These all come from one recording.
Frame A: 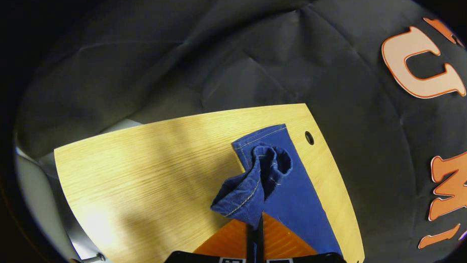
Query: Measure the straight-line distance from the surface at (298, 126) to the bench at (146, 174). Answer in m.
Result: 0.524 meters
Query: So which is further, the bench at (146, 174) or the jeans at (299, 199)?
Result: the jeans
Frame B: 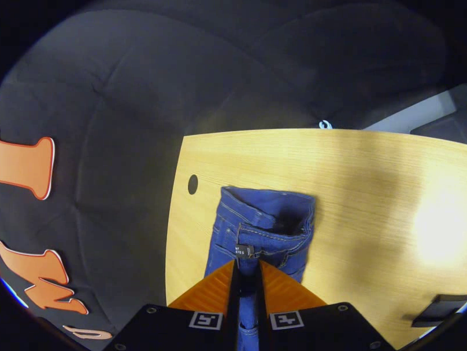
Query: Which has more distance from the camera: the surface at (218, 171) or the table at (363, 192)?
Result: the surface at (218, 171)
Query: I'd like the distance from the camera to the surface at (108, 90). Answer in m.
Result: 0.397 meters
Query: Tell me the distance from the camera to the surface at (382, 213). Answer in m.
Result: 0.152 meters
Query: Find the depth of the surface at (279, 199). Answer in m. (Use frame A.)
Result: 0.323 meters
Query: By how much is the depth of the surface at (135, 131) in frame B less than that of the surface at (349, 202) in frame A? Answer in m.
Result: 0.099 meters
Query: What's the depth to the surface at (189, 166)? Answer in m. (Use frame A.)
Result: 0.249 meters
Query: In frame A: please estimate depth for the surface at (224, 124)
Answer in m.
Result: 0.341 meters
